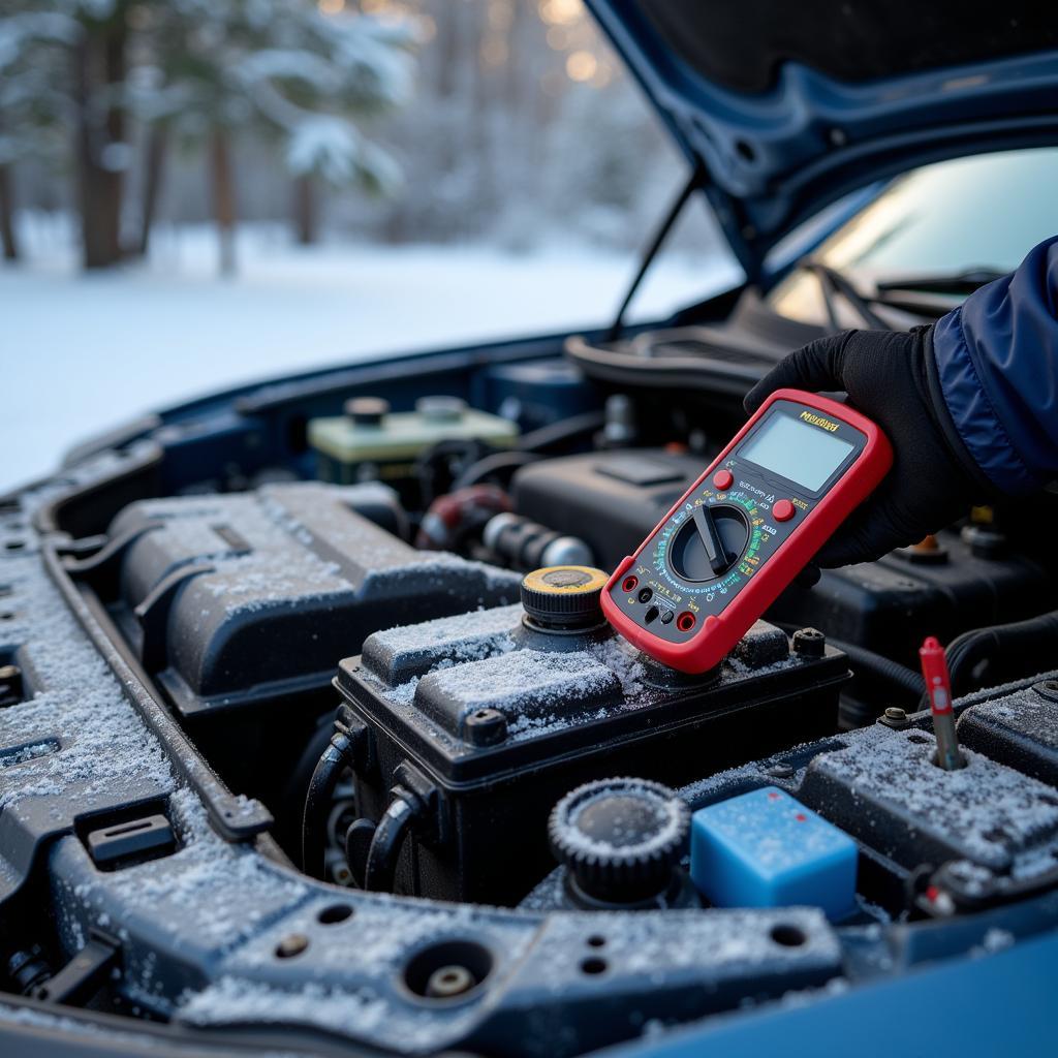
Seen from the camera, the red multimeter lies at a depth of 31.2 inches.
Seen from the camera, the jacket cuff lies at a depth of 30.1 inches.
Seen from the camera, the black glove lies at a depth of 30.8 inches.
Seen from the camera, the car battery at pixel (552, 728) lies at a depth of 29.0 inches.
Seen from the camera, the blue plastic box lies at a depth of 26.7 inches.
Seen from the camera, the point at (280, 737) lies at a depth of 36.6 inches.
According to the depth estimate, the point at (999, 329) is 30.2 inches from the camera.
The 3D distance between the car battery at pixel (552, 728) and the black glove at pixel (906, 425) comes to 9.3 inches.
